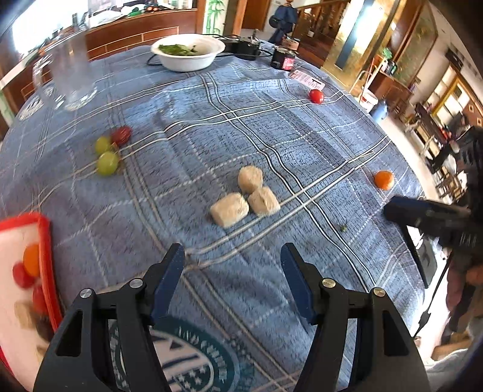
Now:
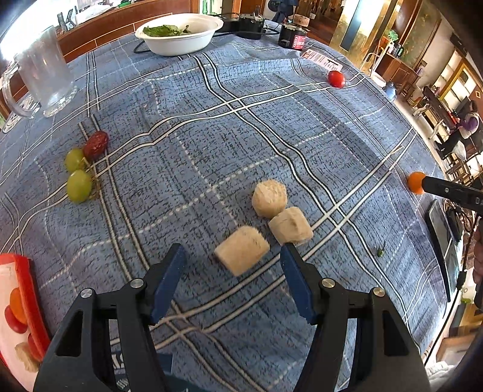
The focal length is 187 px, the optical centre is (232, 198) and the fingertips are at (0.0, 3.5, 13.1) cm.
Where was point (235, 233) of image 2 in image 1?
[225, 197]
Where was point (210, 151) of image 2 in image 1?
[210, 147]
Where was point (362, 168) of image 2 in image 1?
[328, 165]
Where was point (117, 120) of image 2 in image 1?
[139, 120]
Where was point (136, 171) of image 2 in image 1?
[155, 157]
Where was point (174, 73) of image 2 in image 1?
[184, 88]
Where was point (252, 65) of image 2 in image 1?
[245, 85]
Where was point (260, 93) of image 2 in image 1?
[250, 107]
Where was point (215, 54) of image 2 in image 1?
[217, 74]
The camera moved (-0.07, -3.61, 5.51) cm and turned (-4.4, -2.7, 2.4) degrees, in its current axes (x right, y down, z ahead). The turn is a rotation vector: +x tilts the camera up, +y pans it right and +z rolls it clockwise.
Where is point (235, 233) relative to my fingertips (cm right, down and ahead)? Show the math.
In image 1: (225, 197)
Lens distortion: small
Without the rotation = (225, 197) rotated by (4.4, 2.7, -2.4) degrees = (233, 183)
Shift in y = 183 − 233 = -50 px
Pixels from centre = 183 − 198 = -15 px
Depth = (focal length × move down − pixels from centre × move ahead) ÷ shift = (187 × (-3.61) − (-15) × 5.51) ÷ (-50) = (-675.07 − (-82.65)) ÷ (-50) = -592.42 ÷ (-50) = 11.8 cm
Right of the camera = (x − centre x) × depth ÷ focal length = (235 − 232) × 11.8 ÷ 187 = 0.2 cm
Down from the camera = (y − centre y) × depth ÷ focal length = (233 − 198) × 11.8 ÷ 187 = 2.2 cm
From the fingertips = (right, down, depth) − fingertips = (0.2, 2.2, 11.8) − (0.0, 3.5, 13.1) = (0.2, -1.3, -1.3) cm
Would closing now pinch that exact spot? maybe
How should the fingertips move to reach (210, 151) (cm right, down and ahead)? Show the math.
In image 1: (210, 147)
Lens distortion: small
Without the rotation = (210, 147) rotated by (4.4, 2.7, -2.4) degrees = (216, 132)
Shift in y = 132 − 151 = -19 px
Pixels from centre = 132 − 198 = -66 px
Depth = (focal length × move down − pixels from centre × move ahead) ÷ shift = (187 × (-3.61) − (-66) × 5.51) ÷ (-19) = (-675.07 − (-363.66)) ÷ (-19) = -311.41 ÷ (-19) = 16.4 cm
Right of the camera = (x − centre x) × depth ÷ focal length = (210 − 232) × 16.4 ÷ 187 = -1.9 cm
Down from the camera = (y − centre y) × depth ÷ focal length = (151 − 198) × 16.4 ÷ 187 = -4.1 cm
From the fingertips = (right, down, depth) − fingertips = (-1.9, -4.1, 16.4) − (0.0, 3.5, 13.1) = (-1.9, -7.6, 3.3) cm
Would closing now pinch that exact spot? no
